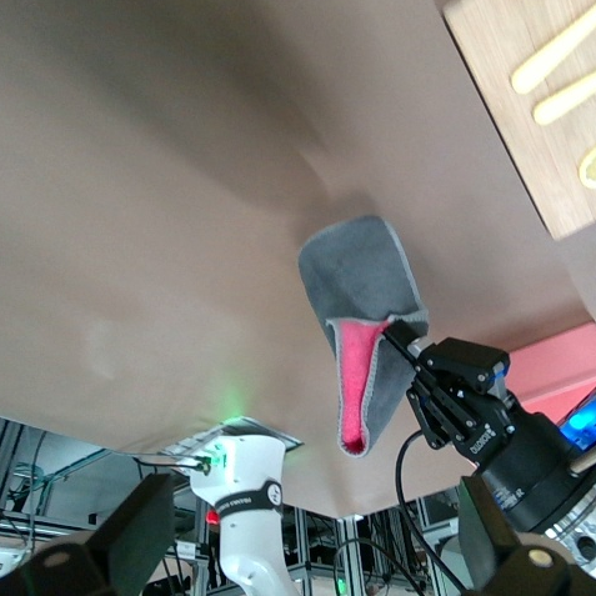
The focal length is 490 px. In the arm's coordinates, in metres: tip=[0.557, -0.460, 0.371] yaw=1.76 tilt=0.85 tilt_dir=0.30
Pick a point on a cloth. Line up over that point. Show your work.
Cloth: at (364, 309)
Where the gripper would land: (272, 8)
Error right in the image ≈ 0.055 m
Error up in the image ≈ -0.225 m
Image right, in the arm's axes = (cos(yaw), sin(yaw)) = (cos(1.76), sin(1.76)) = (-0.188, 0.982)
Image up, in the arm's axes = (-sin(yaw), cos(yaw)) = (-0.982, -0.188)
Move = error right × image right + error up × image up = 0.055 × (-0.188, 0.982) + (-0.225) × (-0.982, -0.188) = (0.211, 0.096) m
Goal = tip + move = (0.557, -0.460) + (0.211, 0.096) = (0.768, -0.364) m
Length of the move = √(0.211² + 0.096²) = 0.232 m
Lined up already (within 0.02 m)? 0.232 ≥ 0.02, so no
